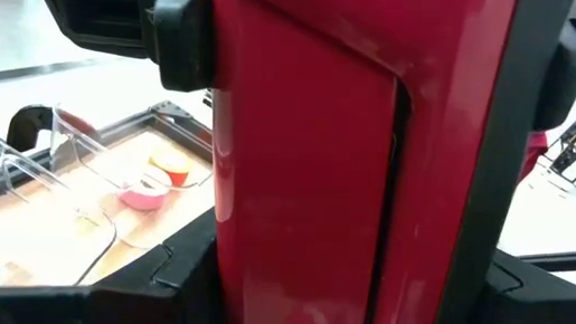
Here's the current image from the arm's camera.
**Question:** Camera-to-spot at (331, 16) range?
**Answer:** Approximately 5.1 cm

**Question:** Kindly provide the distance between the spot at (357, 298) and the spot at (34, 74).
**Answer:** Approximately 251.6 cm

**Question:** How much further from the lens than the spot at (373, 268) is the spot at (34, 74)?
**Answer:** Approximately 196.8 cm

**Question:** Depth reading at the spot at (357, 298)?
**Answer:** Approximately 6.9 cm

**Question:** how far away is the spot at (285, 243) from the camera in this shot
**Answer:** Approximately 6.7 cm

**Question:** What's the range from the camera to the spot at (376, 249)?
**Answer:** Approximately 6.6 cm

